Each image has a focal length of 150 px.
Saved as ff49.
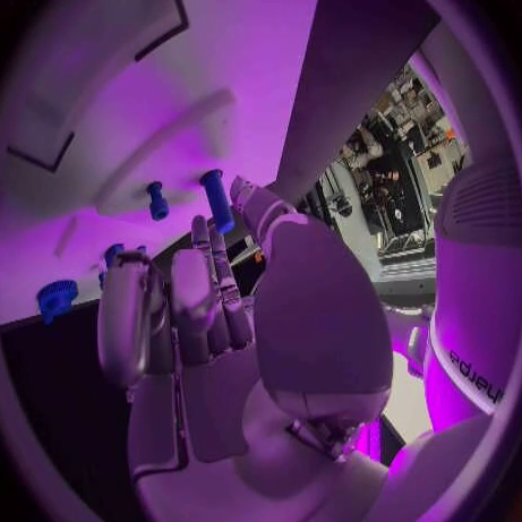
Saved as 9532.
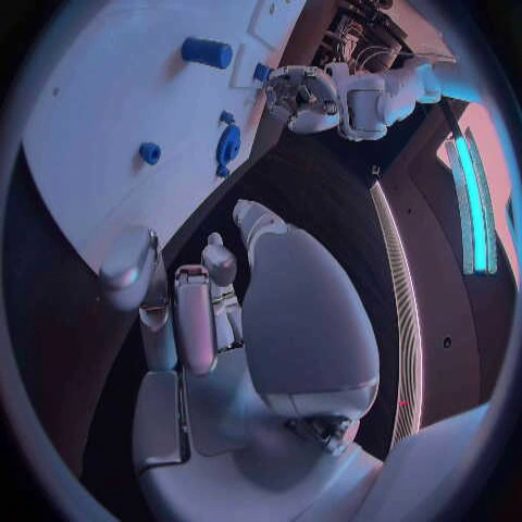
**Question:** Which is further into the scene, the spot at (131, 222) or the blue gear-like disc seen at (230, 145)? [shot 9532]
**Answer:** The blue gear-like disc seen at (230, 145) is the farther one.

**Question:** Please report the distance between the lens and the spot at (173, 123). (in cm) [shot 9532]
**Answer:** Close to 10.3 centimeters.

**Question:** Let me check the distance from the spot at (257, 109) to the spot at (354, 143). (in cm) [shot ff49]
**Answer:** Just about 241.0 centimeters.

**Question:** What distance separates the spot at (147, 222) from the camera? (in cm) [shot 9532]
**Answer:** About 13.6 centimeters from the camera.

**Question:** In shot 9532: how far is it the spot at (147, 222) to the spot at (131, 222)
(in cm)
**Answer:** Looks like 2.8 centimeters.

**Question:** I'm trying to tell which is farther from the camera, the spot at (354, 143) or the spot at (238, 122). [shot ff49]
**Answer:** The spot at (354, 143) is further away.

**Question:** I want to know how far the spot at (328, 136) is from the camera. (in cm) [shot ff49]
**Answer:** The depth is 17.8 centimeters.

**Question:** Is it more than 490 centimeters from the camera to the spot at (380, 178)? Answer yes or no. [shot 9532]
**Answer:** No.

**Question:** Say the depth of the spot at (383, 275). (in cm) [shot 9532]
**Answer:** About 122.8 centimeters from the camera.

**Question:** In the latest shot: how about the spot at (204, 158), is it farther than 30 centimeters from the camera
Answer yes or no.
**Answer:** No.

